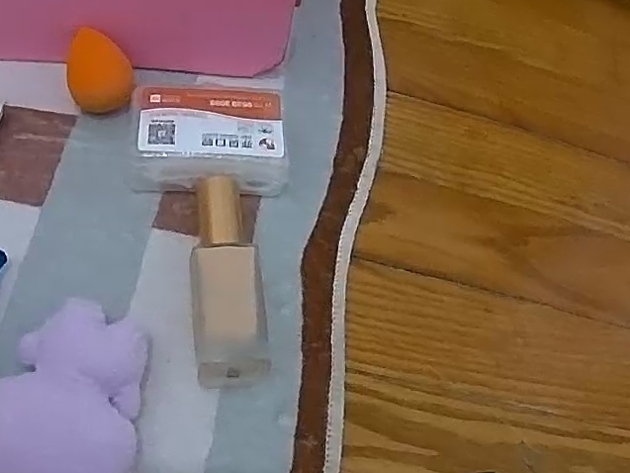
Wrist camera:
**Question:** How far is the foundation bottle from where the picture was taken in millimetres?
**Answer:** 367 mm

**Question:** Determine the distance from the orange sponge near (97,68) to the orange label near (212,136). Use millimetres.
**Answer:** 77 mm

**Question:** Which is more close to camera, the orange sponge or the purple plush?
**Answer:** The purple plush

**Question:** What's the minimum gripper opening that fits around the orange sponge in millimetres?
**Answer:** 39 mm

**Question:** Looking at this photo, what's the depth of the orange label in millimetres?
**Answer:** 387 mm

